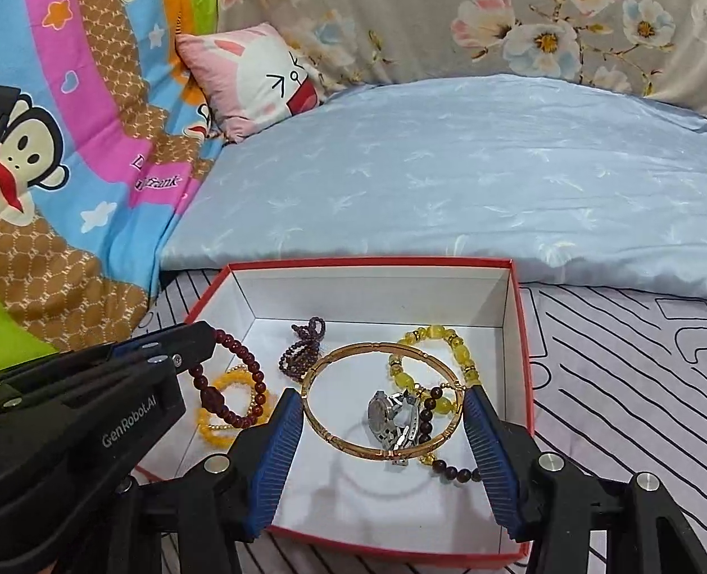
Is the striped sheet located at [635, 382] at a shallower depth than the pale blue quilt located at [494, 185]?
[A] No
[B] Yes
B
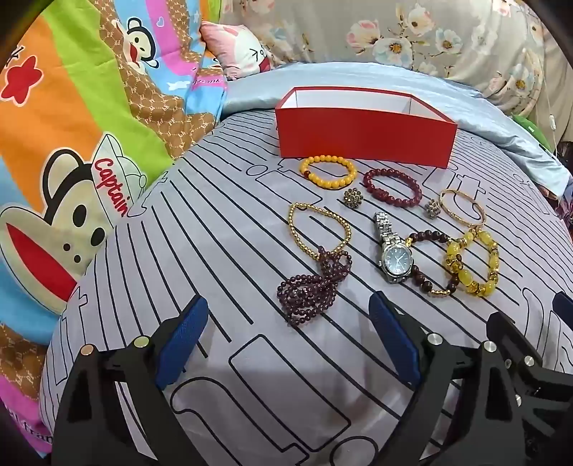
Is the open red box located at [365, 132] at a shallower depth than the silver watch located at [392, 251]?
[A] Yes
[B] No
B
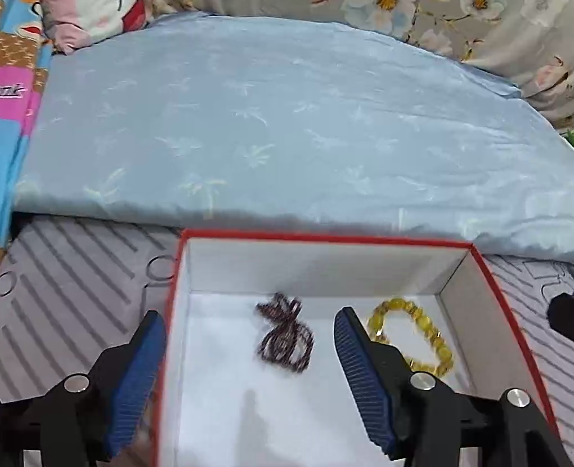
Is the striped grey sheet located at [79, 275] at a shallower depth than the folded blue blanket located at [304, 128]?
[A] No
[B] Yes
B
